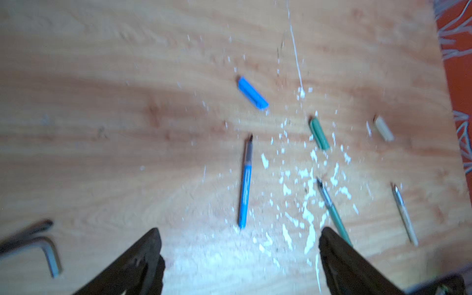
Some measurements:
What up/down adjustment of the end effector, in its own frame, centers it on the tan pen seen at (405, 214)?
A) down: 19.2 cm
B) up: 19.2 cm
A
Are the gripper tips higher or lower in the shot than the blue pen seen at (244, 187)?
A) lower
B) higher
A
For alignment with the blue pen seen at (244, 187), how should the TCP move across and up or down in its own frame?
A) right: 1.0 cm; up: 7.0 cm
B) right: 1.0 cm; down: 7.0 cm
B
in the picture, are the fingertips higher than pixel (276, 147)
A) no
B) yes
A
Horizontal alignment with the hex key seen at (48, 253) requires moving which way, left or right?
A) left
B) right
A
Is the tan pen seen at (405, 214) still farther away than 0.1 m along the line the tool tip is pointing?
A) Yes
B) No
A
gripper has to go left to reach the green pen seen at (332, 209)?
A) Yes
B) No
B
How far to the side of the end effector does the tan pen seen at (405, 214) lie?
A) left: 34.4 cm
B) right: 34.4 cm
B
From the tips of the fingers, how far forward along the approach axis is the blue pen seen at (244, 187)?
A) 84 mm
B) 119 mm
B
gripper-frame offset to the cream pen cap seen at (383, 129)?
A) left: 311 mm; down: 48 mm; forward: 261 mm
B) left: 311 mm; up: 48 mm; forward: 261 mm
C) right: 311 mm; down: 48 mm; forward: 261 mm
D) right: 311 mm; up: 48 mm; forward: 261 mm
C
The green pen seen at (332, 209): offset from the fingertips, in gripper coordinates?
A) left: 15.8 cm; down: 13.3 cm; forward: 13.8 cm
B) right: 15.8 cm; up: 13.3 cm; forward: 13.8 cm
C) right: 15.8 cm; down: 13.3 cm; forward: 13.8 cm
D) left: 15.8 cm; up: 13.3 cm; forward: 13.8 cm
C
